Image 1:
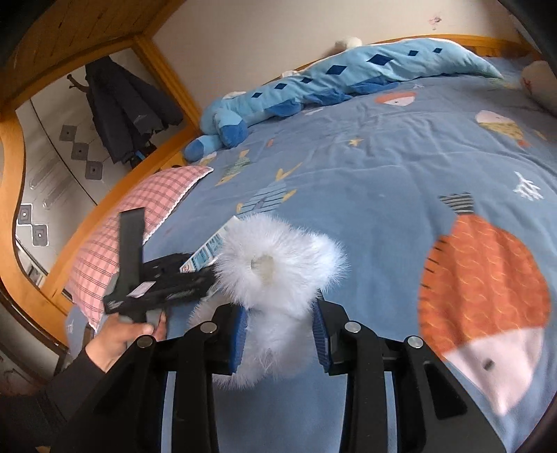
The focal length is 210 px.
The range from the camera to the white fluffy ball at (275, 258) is 0.092 m.
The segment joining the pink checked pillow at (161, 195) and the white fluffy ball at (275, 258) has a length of 0.647 m.
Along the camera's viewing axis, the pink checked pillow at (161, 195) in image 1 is 0.605 m out.
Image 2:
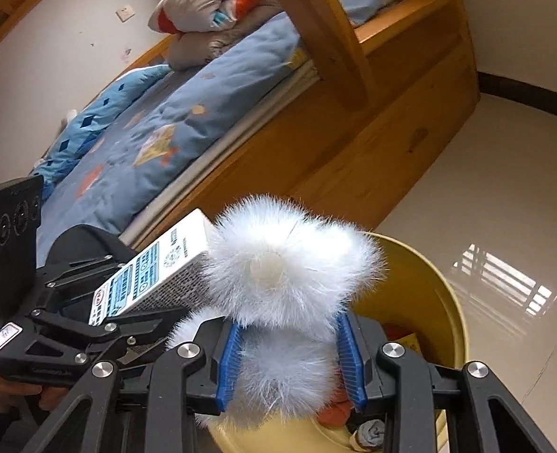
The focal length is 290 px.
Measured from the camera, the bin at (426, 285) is 0.255 m away.
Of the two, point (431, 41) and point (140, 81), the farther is point (140, 81).
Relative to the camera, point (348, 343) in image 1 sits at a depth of 0.070 m.
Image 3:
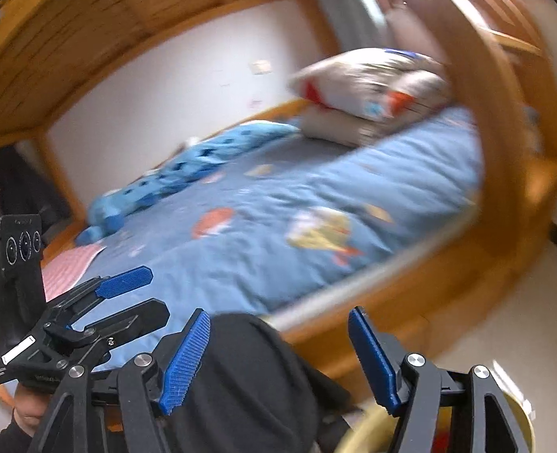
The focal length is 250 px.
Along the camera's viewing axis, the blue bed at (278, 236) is 0.446 m out.
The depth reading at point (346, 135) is 0.716 m.
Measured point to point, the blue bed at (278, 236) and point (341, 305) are 0.175 m apart.
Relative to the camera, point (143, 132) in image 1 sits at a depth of 0.812 m.
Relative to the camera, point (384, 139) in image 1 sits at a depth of 0.334 m.
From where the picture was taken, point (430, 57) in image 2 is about 0.492 m away.
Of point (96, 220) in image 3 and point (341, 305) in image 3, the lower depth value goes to point (341, 305) in image 3.
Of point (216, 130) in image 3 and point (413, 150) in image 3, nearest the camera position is point (413, 150) in image 3.
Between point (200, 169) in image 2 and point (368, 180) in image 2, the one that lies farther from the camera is point (368, 180) in image 2.
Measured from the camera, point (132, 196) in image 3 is 1.278 m away.
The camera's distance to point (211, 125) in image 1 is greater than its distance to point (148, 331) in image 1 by 0.694 m.
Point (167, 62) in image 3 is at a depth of 1.183 m.
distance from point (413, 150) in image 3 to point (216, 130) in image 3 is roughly 1.252 m
